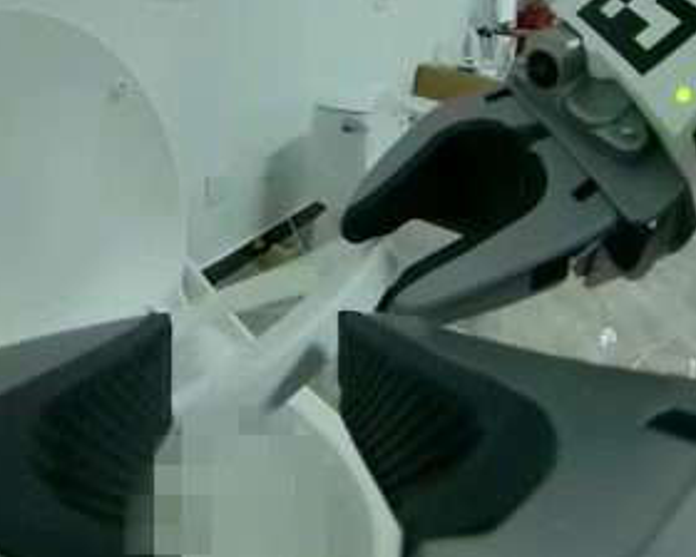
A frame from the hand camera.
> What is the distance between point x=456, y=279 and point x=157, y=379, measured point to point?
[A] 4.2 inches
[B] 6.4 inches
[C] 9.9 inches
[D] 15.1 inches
[A] 4.2 inches
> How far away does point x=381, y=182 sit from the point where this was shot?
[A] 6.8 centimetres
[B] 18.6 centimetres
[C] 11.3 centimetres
[B] 18.6 centimetres
